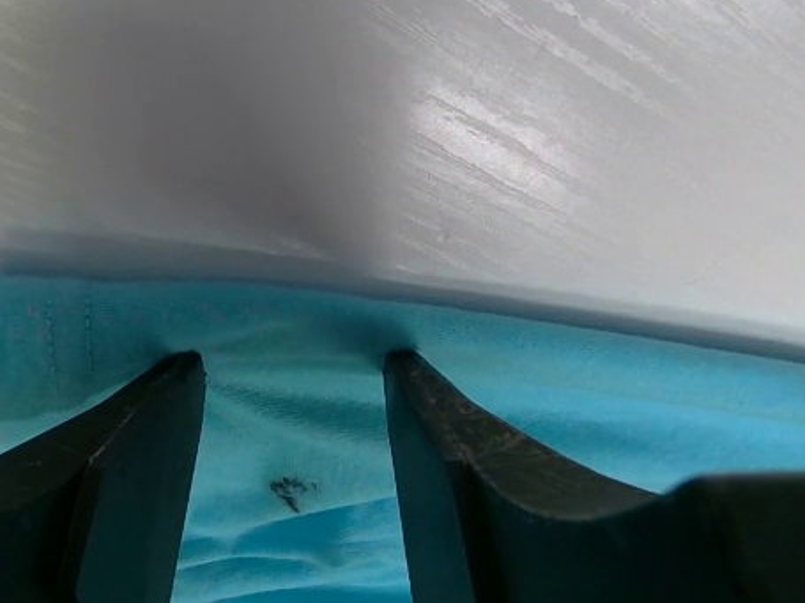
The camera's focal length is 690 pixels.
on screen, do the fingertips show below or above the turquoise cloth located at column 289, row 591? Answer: above
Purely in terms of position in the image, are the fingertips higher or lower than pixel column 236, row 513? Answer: higher
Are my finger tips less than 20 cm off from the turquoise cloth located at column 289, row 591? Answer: yes
